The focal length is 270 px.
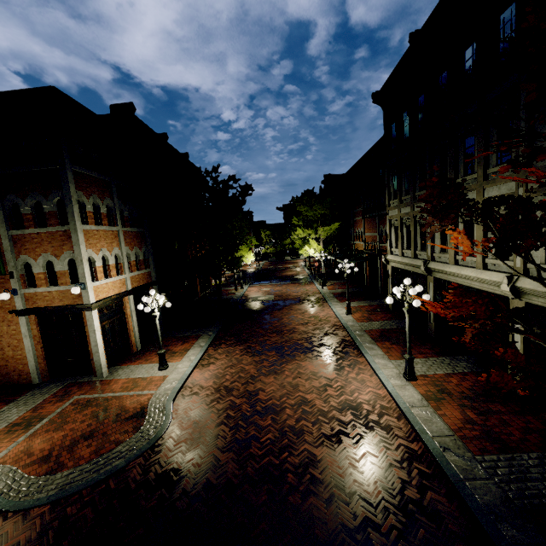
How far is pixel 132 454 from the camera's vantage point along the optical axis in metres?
7.57

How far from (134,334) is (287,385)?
937 cm

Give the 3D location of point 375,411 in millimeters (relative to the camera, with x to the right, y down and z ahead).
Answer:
(3207, 4324, 8516)

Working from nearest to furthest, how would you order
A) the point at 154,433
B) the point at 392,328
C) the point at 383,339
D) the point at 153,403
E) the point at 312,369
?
the point at 154,433 → the point at 153,403 → the point at 312,369 → the point at 383,339 → the point at 392,328

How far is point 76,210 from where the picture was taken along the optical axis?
11289mm

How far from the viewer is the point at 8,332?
1203cm

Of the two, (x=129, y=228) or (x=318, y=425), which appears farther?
(x=129, y=228)

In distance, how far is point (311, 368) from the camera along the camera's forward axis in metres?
11.6

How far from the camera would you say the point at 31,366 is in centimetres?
1213

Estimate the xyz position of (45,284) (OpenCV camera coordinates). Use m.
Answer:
(-9.81, 0.50, 11.77)

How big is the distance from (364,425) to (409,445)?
1231 millimetres

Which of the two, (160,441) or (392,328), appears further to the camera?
(392,328)

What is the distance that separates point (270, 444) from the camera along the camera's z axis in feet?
24.7

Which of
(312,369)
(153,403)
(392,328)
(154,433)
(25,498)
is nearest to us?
(25,498)

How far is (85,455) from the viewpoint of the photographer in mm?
7715

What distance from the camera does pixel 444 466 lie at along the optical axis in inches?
245

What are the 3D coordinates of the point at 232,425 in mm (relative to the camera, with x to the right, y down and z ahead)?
(-1258, 4728, 8477)

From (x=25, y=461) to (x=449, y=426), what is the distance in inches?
464

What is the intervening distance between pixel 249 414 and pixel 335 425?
276 cm

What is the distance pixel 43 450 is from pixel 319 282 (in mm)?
24234

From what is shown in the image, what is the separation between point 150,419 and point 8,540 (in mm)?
3767

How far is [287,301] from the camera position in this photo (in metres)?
23.8

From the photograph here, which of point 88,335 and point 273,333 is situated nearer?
point 88,335
